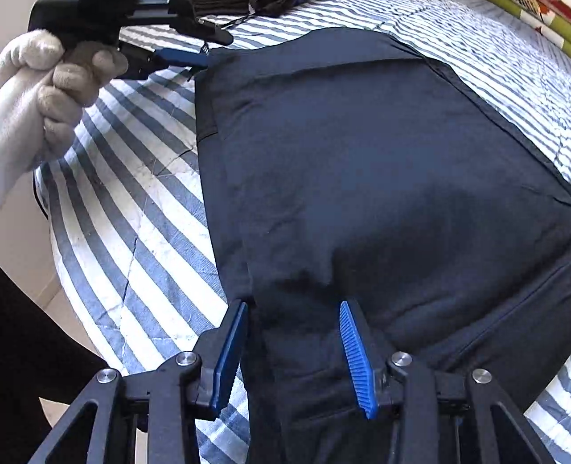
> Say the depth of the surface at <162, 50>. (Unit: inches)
8.4 in
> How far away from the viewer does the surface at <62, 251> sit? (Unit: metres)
0.167 m
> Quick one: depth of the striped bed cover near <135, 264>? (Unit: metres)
0.157 m
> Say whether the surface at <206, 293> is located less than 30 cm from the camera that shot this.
yes
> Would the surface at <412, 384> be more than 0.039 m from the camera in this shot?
yes
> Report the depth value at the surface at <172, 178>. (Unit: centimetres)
18.6 cm
